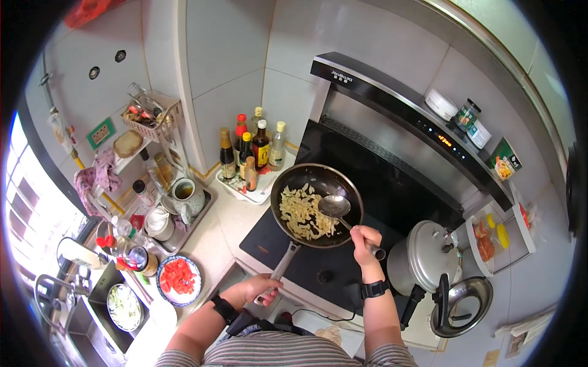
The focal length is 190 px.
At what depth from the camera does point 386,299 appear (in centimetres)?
33.1

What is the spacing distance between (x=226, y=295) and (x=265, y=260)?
282mm

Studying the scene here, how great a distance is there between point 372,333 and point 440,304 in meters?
0.29

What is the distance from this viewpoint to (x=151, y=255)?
0.48m

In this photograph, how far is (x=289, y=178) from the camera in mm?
695

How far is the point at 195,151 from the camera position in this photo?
0.64m

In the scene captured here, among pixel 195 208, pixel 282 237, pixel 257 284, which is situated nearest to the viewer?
pixel 257 284

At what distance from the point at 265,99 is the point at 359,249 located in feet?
2.51

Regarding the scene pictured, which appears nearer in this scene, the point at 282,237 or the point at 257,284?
the point at 257,284

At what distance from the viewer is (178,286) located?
1.612 feet

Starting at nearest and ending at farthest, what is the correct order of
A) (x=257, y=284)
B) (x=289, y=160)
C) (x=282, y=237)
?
(x=257, y=284), (x=282, y=237), (x=289, y=160)

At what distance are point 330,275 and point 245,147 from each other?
22.39 inches

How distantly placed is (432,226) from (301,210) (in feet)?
1.61

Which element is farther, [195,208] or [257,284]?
[195,208]

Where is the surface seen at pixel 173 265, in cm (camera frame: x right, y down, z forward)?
(-42.2, 26.7, 52.5)

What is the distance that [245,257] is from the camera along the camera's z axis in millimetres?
626

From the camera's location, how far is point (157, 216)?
55.1 centimetres

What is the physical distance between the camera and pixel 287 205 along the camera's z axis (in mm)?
679

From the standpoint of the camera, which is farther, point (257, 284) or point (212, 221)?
point (212, 221)

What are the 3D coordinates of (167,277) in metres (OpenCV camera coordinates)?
(-0.441, 0.307, 0.492)

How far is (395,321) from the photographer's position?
30.4 centimetres

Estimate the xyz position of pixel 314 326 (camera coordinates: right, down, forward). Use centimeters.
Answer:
(15.1, 101.1, 112.0)

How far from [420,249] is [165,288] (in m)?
0.84
